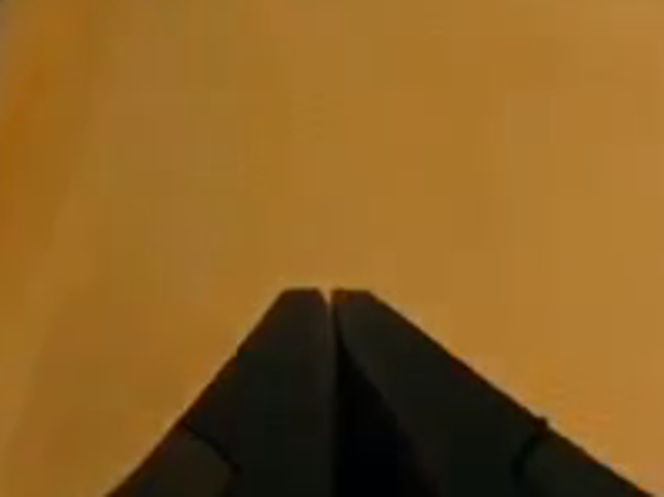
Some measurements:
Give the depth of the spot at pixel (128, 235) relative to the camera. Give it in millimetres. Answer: Approximately 167 millimetres.
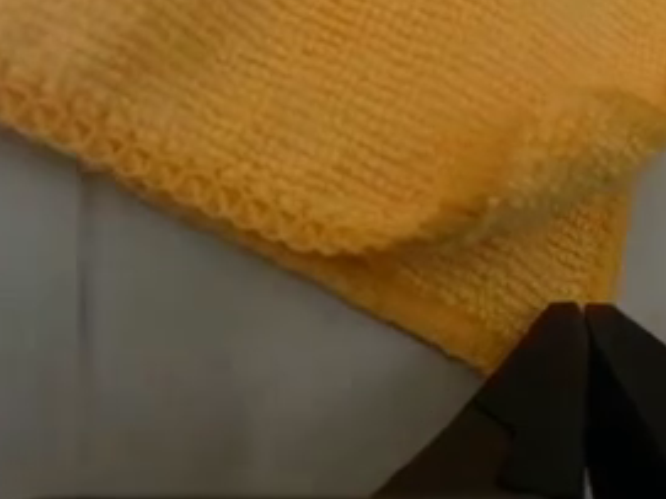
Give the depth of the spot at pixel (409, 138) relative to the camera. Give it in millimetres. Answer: Approximately 105 millimetres.
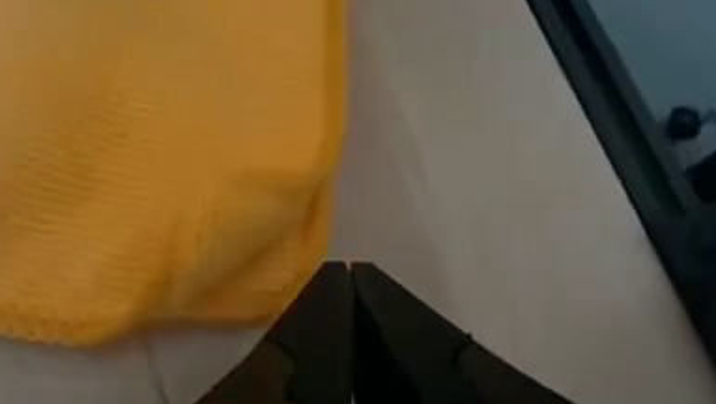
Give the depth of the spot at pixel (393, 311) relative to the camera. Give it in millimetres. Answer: Approximately 85 millimetres.
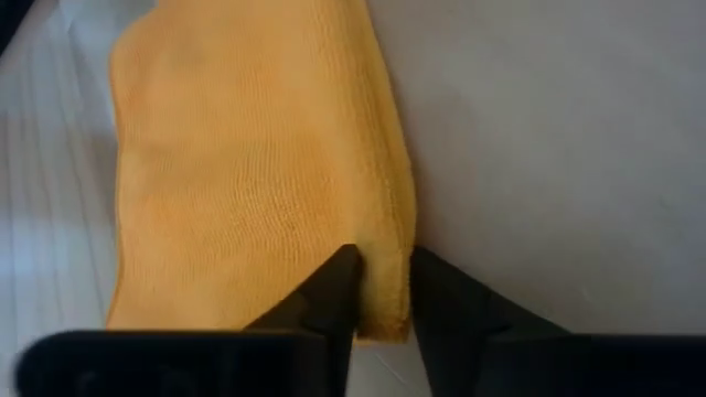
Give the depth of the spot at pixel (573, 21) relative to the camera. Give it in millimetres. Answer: Approximately 99 millimetres.
